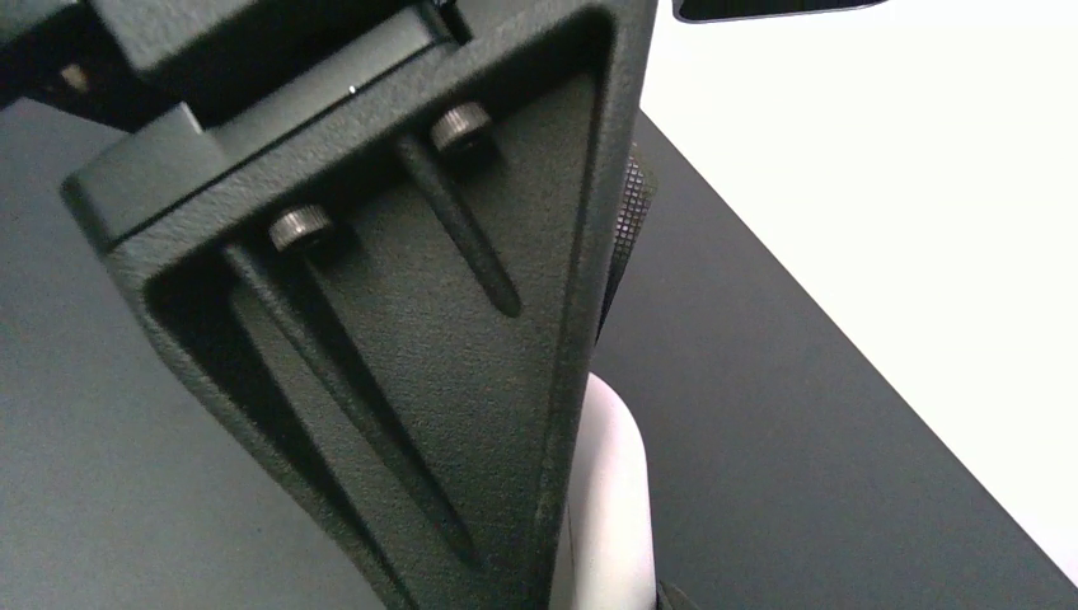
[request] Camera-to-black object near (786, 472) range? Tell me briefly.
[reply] That's 0.472 meters.
